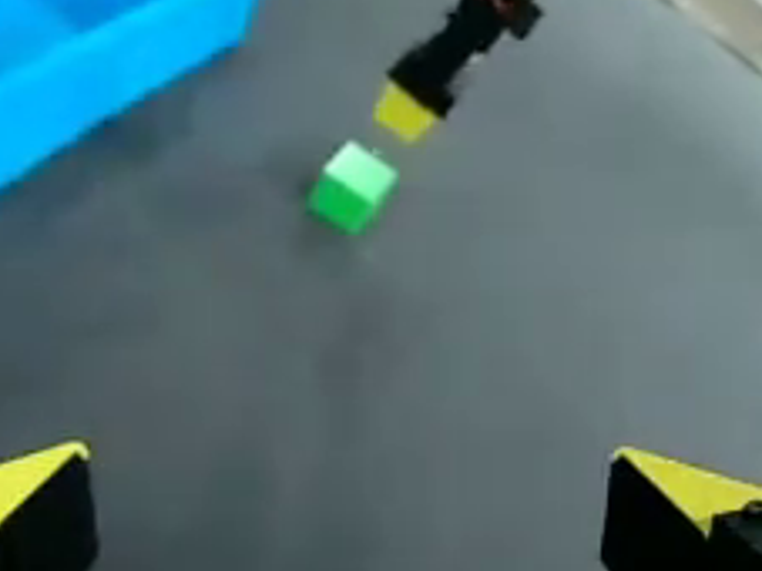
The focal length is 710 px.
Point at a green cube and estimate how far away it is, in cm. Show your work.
Position in the image: (354, 189)
Opposite edges: (329, 223), (374, 156)
Apparent size = sqrt((374 - 329)^2 + (223 - 156)^2) = 81 px
Physical size ≈ 4.2 cm
Depth = focal length * physical size / apparent size = 710 * 4.2 / 81 = 36.8 cm
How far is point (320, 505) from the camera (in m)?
0.27
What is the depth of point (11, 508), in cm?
8.5
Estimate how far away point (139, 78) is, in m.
0.36
